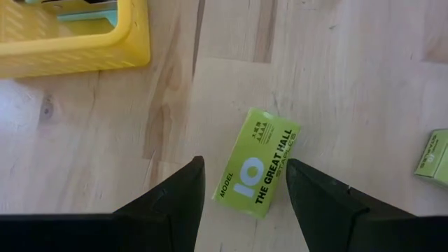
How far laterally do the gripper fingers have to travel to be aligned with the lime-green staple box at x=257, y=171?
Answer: Right 6 mm.
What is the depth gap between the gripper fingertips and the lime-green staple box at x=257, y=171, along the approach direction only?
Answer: 8 mm.
